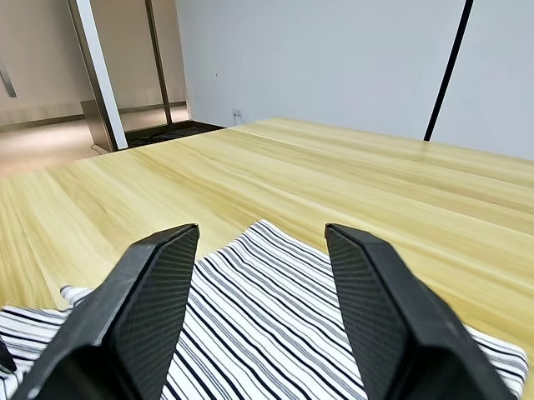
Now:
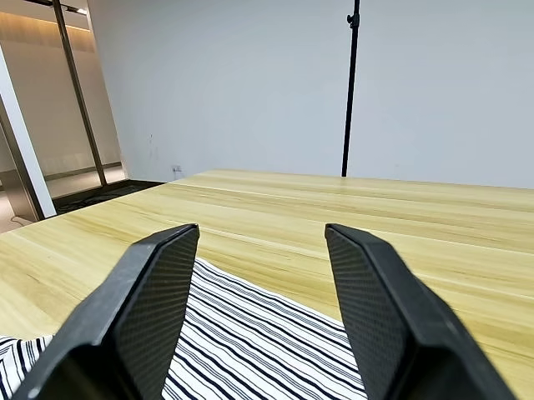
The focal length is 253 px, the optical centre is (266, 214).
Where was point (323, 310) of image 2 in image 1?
hidden
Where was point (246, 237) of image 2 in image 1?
[300, 198]
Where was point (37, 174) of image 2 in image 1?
[113, 107]
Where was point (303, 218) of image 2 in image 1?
[367, 186]
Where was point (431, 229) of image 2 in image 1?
[531, 223]
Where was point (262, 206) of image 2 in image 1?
[322, 165]
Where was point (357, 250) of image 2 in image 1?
on the gripper
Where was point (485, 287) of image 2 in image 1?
out of view
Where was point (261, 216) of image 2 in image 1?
[319, 176]
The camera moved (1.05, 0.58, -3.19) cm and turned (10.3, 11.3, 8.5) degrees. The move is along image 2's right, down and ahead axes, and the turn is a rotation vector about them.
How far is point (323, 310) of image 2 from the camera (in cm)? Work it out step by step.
Match in image 1: hidden, so can't triangulate
Depth ≈ 29.0 cm
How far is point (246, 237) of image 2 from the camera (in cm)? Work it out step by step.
Match in image 1: (300, 198)
Lens distortion: small
Without the rotation = (300, 198) rotated by (-10.3, -11.3, -8.5) degrees = (251, 242)
Shift in x = 251 − 246 = 5 px, too small to triangulate
Depth ≈ 47.4 cm
